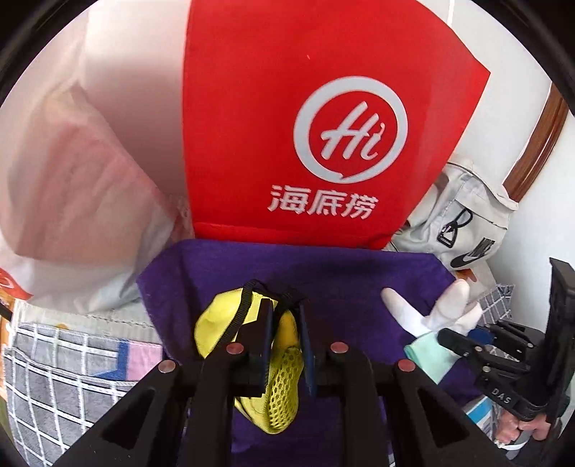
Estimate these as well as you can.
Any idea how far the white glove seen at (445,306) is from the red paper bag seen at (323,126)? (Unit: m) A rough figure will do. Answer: about 0.17 m
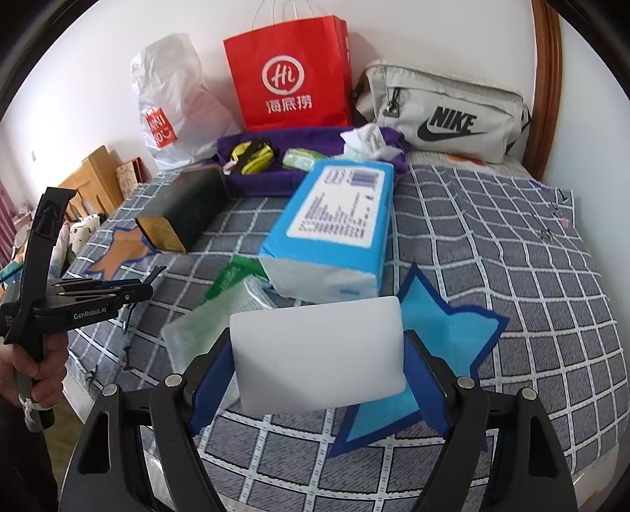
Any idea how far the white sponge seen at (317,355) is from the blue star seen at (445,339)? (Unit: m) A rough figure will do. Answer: about 0.12 m
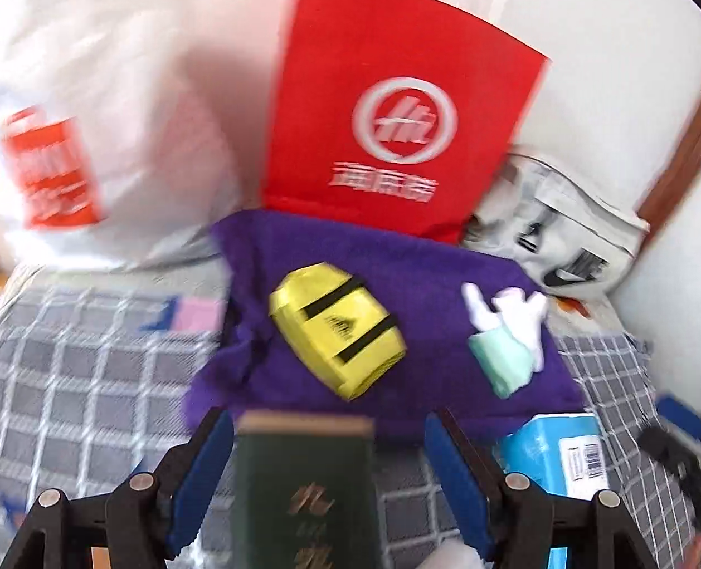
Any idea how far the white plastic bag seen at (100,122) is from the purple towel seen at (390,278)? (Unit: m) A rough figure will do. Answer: about 0.29 m
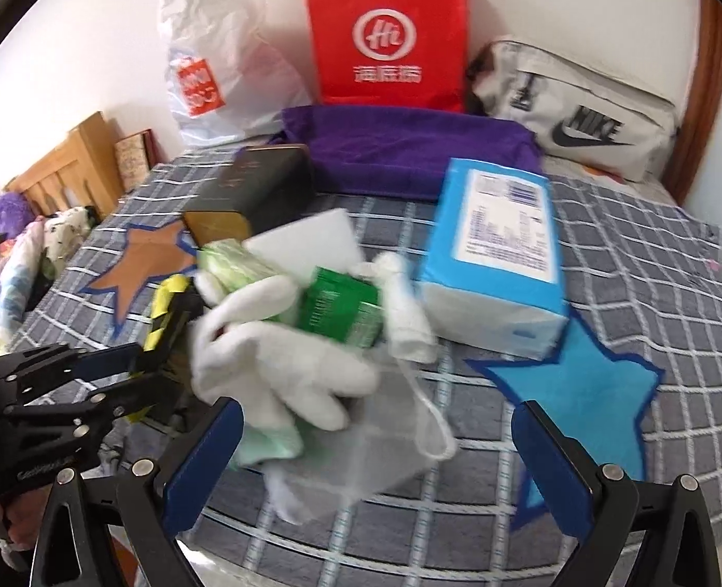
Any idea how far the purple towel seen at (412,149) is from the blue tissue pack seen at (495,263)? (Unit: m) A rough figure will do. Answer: about 0.27 m
